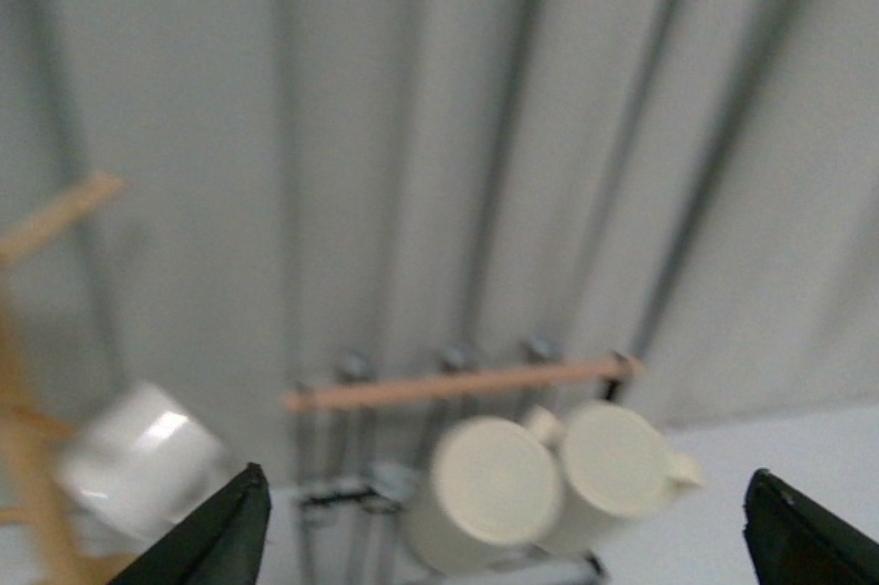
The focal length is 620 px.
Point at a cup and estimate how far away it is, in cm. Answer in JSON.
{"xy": [488, 500], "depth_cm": 34.4}
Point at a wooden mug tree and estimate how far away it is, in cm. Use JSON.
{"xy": [23, 431], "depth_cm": 28.2}
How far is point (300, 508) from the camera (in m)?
0.501
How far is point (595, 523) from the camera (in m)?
0.384
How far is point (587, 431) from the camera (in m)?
0.383
